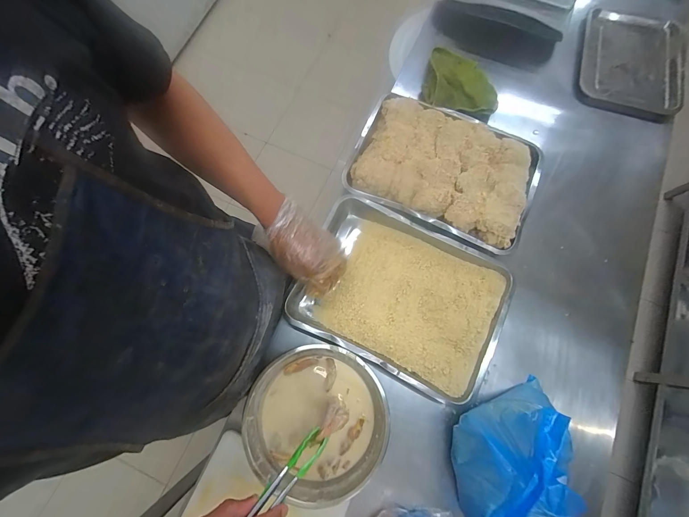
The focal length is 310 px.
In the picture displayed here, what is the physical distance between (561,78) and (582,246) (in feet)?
1.467

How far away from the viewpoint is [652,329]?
1466 mm

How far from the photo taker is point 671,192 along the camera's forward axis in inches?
63.52

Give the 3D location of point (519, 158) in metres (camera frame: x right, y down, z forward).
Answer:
(0.372, -0.212, 0.655)

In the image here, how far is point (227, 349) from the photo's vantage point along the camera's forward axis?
33.5 cm

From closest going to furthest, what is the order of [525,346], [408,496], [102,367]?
[102,367] → [408,496] → [525,346]

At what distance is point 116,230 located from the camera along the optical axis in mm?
207

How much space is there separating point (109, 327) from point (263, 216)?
28.2 centimetres

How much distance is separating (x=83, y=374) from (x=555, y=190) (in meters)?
0.869

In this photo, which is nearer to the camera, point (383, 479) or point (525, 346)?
point (383, 479)

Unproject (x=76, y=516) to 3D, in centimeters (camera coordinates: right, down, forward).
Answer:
(-90.3, 86.9, 103.7)

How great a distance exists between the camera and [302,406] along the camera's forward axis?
53.9cm

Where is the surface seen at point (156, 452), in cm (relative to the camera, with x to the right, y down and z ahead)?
(-76.2, 78.9, 125.1)

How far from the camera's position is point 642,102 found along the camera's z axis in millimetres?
769

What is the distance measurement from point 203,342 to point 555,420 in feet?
1.447

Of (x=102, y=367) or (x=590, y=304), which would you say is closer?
(x=102, y=367)

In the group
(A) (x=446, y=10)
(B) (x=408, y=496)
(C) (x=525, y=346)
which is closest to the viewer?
(B) (x=408, y=496)

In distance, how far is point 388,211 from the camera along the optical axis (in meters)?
0.622

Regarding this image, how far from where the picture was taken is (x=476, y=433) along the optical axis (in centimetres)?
49.5

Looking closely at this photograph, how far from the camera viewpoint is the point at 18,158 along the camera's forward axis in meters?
0.162

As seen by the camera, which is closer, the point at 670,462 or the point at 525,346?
the point at 525,346

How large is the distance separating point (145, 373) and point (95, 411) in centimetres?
3.8

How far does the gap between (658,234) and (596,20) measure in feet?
4.335
